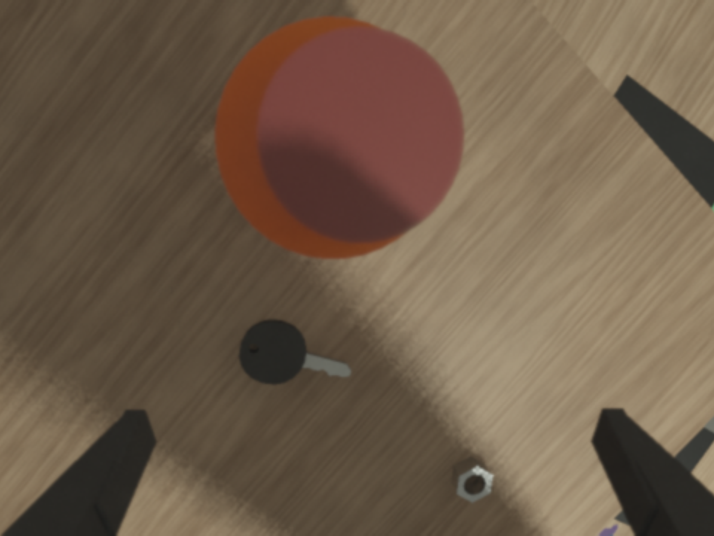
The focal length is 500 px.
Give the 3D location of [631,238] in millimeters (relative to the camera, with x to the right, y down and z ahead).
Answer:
(122, -13, 223)

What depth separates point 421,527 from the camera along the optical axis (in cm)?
24.1

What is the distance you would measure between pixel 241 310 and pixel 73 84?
0.102 metres

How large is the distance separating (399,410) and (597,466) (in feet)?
0.353

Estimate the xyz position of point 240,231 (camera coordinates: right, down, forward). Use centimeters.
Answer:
(-4.6, -1.4, 19.8)

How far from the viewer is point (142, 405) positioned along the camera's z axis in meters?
0.208

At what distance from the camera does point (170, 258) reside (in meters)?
0.196

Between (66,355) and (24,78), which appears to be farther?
(66,355)

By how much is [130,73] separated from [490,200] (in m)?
0.146

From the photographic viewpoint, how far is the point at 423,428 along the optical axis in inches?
9.01

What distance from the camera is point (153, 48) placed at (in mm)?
179

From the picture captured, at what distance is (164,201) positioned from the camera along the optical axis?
0.191 metres

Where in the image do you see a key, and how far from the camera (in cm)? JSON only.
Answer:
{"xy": [281, 353], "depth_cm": 20.7}

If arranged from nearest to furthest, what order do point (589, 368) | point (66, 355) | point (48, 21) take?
point (48, 21)
point (66, 355)
point (589, 368)

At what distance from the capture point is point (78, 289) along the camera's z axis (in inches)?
7.62

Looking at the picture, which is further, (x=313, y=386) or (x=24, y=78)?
(x=313, y=386)

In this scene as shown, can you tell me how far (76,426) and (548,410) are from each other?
8.17 inches

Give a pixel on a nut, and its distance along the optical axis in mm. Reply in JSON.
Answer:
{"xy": [476, 484], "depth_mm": 236}

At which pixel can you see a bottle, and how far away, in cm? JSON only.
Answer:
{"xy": [338, 137], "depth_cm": 7.1}

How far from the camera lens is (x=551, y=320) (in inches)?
8.90
